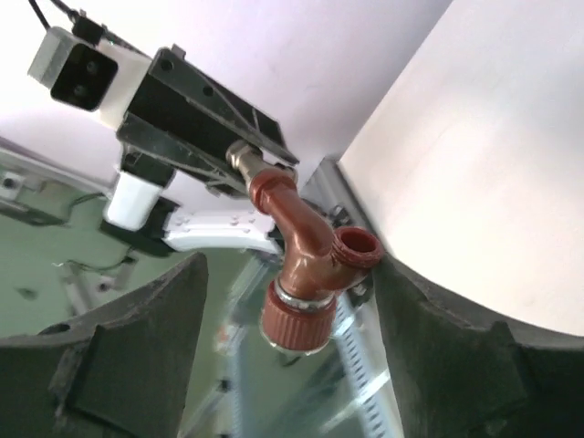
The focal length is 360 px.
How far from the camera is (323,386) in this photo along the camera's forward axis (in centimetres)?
54.7

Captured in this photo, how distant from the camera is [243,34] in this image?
0.675m

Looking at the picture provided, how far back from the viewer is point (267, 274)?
0.922 m

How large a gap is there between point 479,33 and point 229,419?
0.868 m

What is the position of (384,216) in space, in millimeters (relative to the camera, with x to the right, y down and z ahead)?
(144, -3, 572)

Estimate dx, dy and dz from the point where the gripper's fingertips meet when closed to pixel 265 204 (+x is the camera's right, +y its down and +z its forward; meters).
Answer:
(-0.014, -0.024, 0.044)

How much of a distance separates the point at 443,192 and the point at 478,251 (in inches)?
4.24

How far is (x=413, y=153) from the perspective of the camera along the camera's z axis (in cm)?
56.7

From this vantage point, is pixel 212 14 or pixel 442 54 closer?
pixel 442 54

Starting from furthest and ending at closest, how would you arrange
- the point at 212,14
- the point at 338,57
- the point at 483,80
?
1. the point at 338,57
2. the point at 212,14
3. the point at 483,80

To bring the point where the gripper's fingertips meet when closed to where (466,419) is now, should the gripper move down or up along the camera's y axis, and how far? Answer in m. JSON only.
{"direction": "down", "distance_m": 0.025}

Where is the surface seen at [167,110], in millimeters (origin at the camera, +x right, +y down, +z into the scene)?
(-92, -78, 255)

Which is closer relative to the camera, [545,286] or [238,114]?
[238,114]

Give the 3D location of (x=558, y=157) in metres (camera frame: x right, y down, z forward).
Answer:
(0.272, -0.063, 0.364)

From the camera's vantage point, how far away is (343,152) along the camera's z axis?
2.790ft

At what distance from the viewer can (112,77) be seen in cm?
25.1

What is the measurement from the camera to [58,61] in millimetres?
221

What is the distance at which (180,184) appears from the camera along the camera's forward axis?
808 mm

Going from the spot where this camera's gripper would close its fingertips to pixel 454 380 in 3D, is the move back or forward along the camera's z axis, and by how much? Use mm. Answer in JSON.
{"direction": "back", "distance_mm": 72}

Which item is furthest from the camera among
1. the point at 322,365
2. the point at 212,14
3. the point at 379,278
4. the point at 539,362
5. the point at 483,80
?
the point at 212,14

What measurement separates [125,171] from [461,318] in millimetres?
415

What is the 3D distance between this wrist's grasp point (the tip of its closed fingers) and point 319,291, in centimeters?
1.8

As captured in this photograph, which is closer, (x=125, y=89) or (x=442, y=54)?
(x=125, y=89)

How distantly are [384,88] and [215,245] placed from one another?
500 mm

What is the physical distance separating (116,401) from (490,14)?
0.666 m

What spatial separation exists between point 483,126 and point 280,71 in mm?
419

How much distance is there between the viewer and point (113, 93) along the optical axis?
0.837 feet
